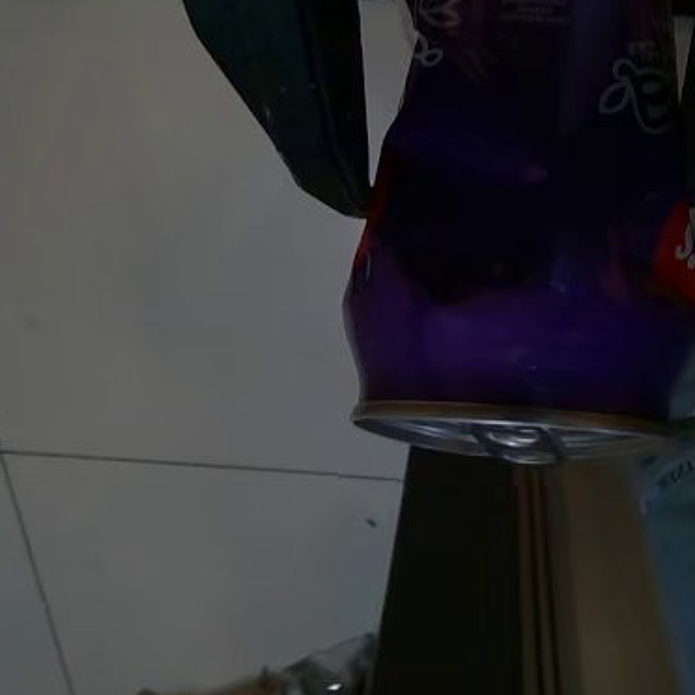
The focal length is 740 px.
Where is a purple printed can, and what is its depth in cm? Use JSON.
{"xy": [525, 296], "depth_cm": 8.1}
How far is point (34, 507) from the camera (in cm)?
82.0
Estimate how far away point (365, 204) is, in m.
0.105
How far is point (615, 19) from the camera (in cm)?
9.0
